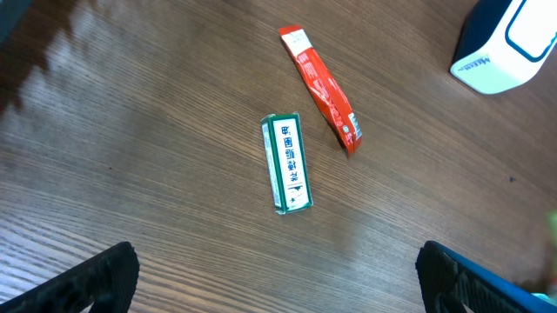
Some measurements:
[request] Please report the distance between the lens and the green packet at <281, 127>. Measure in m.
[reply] 0.27 m or so.
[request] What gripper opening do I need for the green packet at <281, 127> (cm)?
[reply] Maybe 4 cm.
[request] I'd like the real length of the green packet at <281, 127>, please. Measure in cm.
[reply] About 9 cm.
